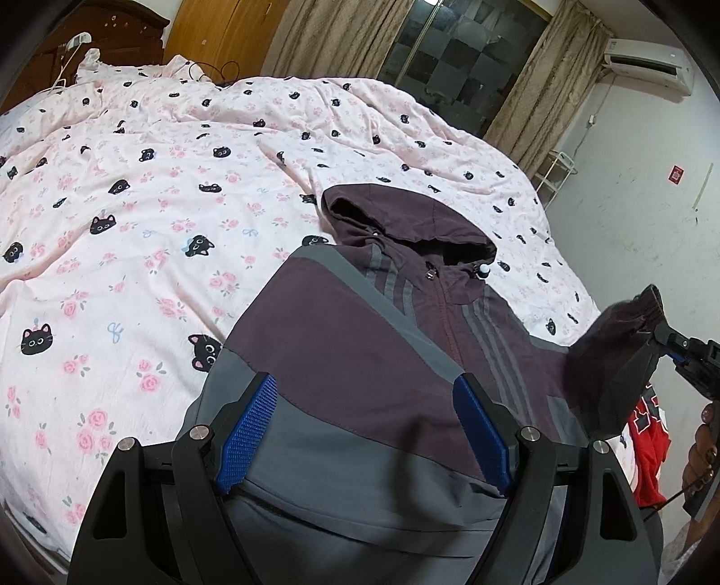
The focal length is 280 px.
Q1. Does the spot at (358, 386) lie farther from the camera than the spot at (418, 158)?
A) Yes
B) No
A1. B

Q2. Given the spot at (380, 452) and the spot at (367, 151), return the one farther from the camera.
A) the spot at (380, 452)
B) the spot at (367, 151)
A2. B

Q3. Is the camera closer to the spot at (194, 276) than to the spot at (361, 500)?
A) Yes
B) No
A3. B

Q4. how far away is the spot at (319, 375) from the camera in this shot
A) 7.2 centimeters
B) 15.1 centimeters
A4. B

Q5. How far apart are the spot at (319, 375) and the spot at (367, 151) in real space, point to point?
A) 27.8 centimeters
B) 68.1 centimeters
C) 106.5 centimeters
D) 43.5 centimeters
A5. B

